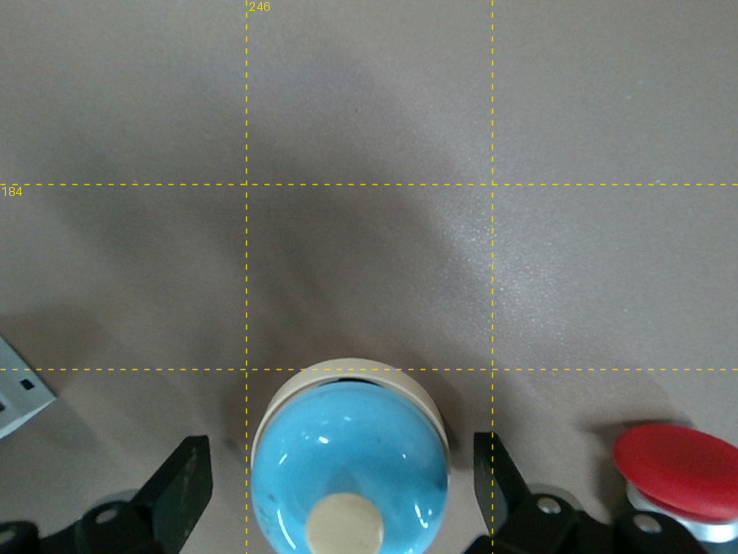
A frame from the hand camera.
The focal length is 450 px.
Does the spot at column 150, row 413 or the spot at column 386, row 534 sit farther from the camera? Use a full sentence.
Of the spot at column 150, row 413 and the spot at column 386, row 534, the one with the larger depth is the spot at column 150, row 413.

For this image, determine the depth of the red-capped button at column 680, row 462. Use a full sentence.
The distance between the camera and the red-capped button at column 680, row 462 comes out to 128 mm.

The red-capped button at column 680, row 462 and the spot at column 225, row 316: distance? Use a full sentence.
Measured in 3D, the distance from the red-capped button at column 680, row 462 to the spot at column 225, row 316 is 144 mm.

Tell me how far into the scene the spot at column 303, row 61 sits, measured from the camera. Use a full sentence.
Along the camera's viewing axis, the spot at column 303, row 61 is 131 mm out.

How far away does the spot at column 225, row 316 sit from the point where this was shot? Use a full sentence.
Measured from the camera, the spot at column 225, row 316 is 144 mm away.

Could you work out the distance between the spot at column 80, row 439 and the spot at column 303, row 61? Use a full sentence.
Measured in 3D, the distance from the spot at column 80, row 439 to the spot at column 303, row 61 is 145 mm.

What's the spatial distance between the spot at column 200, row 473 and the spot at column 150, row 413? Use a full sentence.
The Euclidean distance from the spot at column 200, row 473 to the spot at column 150, row 413 measures 28 mm.

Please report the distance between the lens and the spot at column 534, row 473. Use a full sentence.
The spot at column 534, row 473 lies at roughly 152 mm from the camera.

